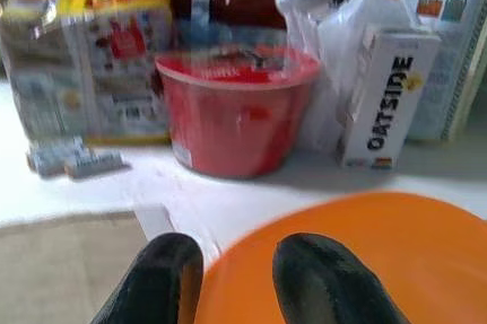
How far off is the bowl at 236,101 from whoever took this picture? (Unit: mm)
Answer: Approx. 331 millimetres.
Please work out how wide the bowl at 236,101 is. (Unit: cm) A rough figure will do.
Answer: Approx. 11 centimetres.
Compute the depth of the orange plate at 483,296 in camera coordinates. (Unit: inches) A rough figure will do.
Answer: Approx. 10 inches.
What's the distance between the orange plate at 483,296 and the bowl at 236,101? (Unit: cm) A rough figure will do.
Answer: Approx. 20 centimetres.
